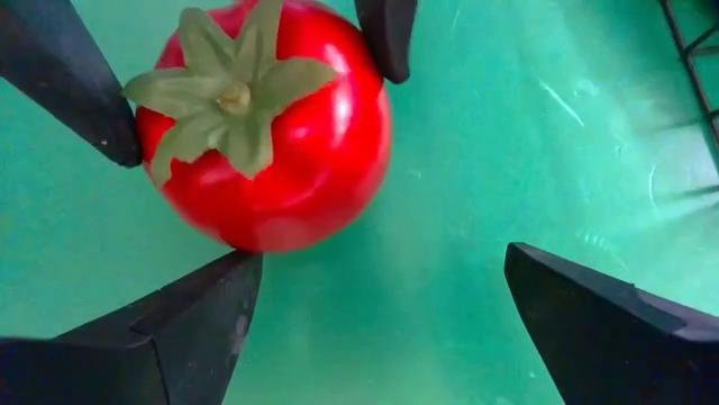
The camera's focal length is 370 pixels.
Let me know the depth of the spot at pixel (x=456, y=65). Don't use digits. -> Sixteen centimetres
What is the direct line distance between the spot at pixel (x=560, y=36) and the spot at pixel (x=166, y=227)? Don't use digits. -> Nineteen centimetres
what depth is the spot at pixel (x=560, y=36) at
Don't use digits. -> Sixteen centimetres
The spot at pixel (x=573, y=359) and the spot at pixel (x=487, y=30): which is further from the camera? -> The spot at pixel (x=487, y=30)
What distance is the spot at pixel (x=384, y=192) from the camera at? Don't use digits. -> Fifteen centimetres
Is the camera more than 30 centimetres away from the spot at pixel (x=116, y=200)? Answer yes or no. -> No
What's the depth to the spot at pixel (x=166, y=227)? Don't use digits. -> Fifteen centimetres
